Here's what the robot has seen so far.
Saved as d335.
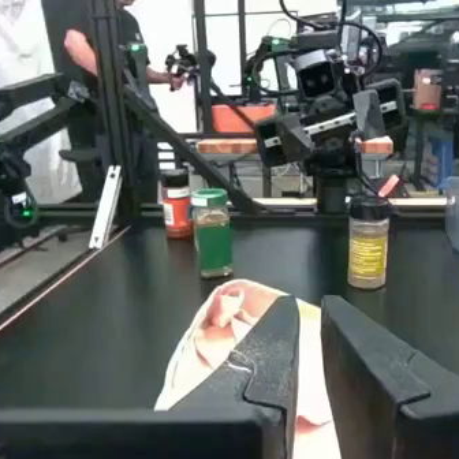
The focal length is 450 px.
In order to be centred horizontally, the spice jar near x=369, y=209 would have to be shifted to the left.
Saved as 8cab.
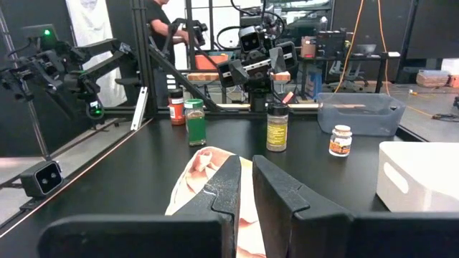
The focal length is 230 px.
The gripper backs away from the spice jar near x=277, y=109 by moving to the left.
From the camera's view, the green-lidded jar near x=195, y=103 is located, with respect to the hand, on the left.
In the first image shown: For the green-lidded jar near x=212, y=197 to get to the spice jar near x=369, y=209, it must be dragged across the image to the right.
